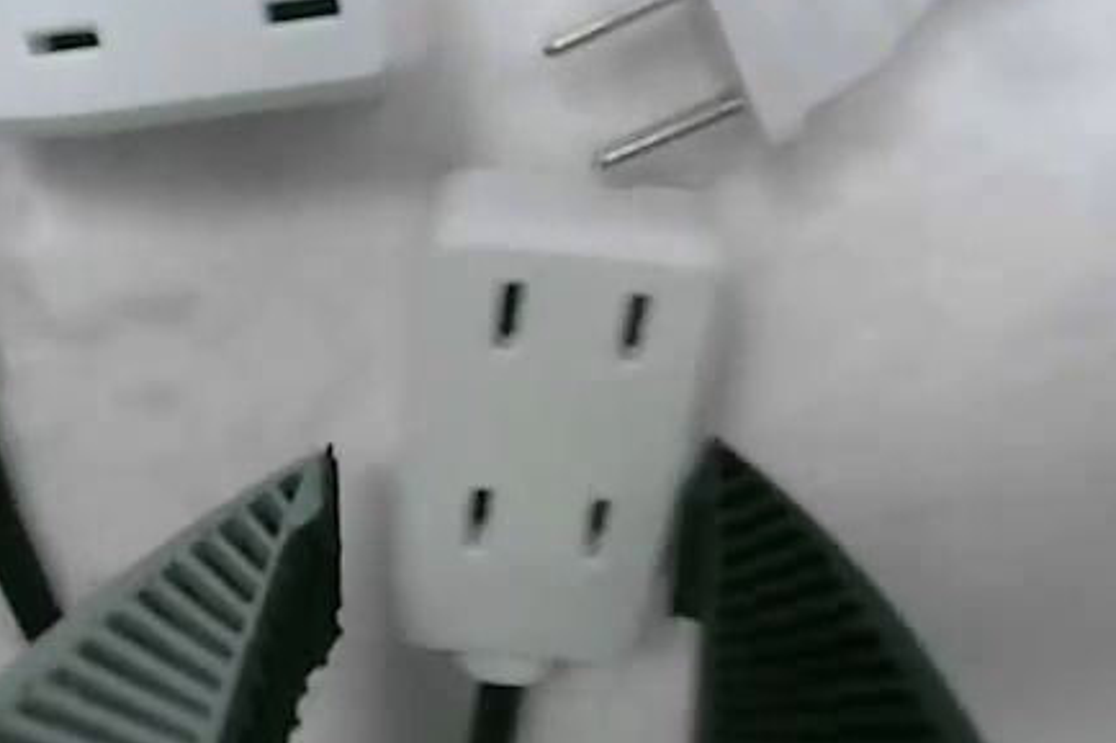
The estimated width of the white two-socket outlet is 31 millimeters.
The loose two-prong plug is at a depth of 107 millimeters.
